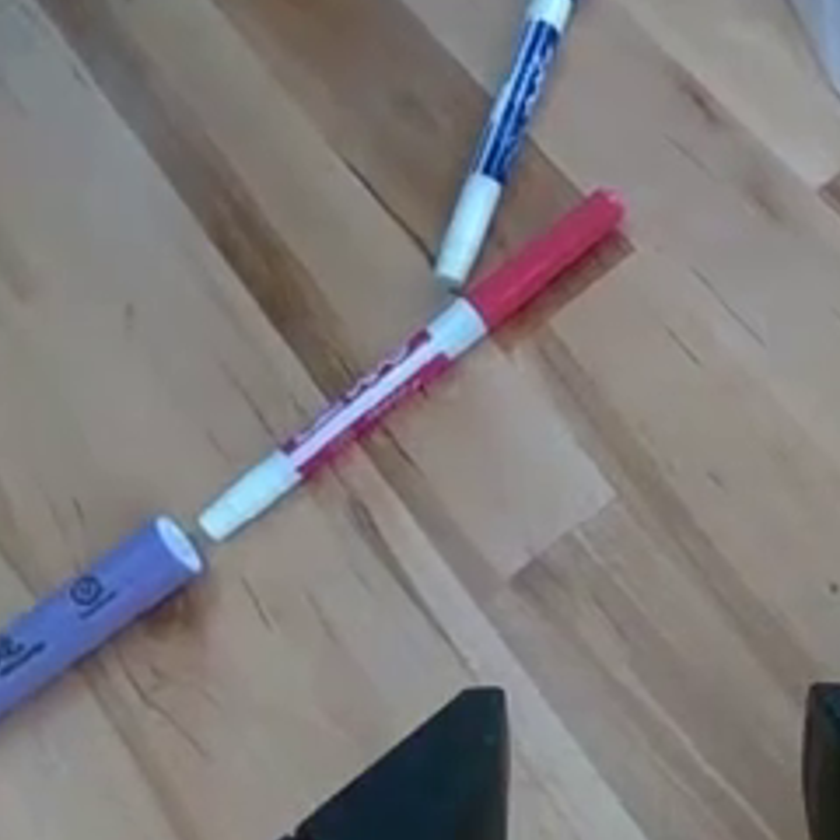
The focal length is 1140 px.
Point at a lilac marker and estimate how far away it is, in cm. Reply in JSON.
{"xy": [155, 565], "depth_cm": 28.5}
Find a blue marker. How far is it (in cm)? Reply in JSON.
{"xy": [551, 40], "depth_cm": 31.2}
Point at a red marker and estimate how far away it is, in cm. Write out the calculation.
Pixel: (565, 243)
Endpoints: (205, 531), (617, 201)
Apparent size = sqrt((617 - 205)^2 + (531 - 201)^2) = 528 px
Actual size ≈ 13.7 cm
Depth = focal length * actual size / apparent size = 1140 * 13.7 / 528 = 29.6 cm
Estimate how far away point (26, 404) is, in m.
0.325
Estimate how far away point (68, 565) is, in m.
0.307
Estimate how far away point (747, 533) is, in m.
0.268
